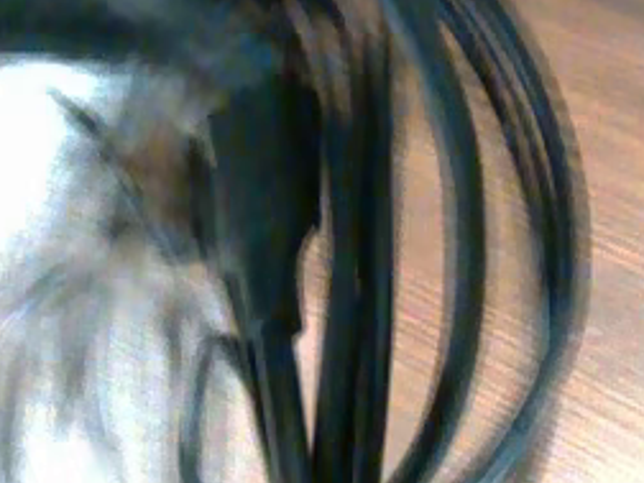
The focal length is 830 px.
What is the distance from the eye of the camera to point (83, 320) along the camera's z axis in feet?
0.666

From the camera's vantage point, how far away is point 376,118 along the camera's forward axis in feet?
0.447

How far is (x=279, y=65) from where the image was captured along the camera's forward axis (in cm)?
12.5

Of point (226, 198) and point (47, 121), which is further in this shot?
point (47, 121)

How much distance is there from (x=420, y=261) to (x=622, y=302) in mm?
35

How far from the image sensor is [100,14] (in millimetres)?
116

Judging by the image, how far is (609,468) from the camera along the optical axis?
0.490ft

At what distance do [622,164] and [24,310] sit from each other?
154 millimetres

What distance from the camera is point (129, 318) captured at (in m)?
0.193

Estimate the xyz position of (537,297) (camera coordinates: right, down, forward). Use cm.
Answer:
(3.7, 1.0, 14.1)

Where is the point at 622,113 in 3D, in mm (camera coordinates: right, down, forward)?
(45, -19, 122)

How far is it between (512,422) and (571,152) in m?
0.055

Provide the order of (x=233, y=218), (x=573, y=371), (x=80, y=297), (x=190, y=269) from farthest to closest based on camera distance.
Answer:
(x=80, y=297), (x=190, y=269), (x=573, y=371), (x=233, y=218)

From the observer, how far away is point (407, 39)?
0.132 metres

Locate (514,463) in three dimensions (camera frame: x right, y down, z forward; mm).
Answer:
(37, 43, 159)

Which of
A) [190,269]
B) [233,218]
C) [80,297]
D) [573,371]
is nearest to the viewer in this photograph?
[233,218]

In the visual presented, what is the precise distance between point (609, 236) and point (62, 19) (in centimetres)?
8.8

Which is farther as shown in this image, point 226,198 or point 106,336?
point 106,336

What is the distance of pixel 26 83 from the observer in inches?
6.96

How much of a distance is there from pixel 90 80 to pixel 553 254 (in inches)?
3.79

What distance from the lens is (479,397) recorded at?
0.511ft

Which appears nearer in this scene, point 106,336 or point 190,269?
point 190,269
